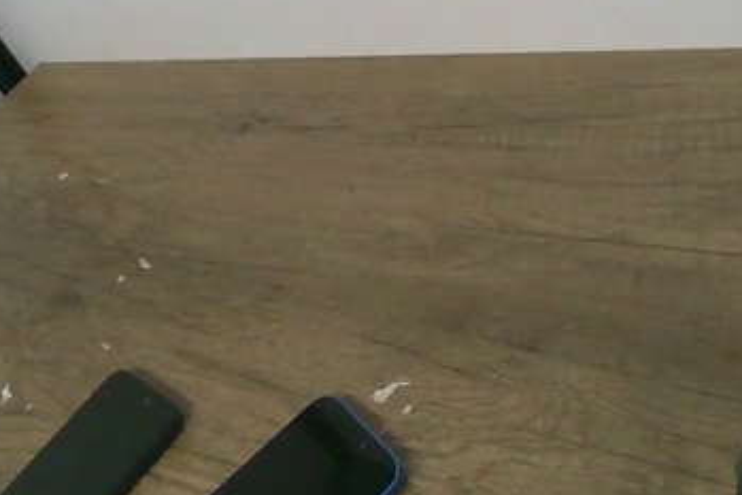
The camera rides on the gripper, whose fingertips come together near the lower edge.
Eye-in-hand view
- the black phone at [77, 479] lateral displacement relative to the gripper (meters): left: 0.15
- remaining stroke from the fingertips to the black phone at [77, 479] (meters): 0.27
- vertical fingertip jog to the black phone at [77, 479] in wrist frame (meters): down: 0.27
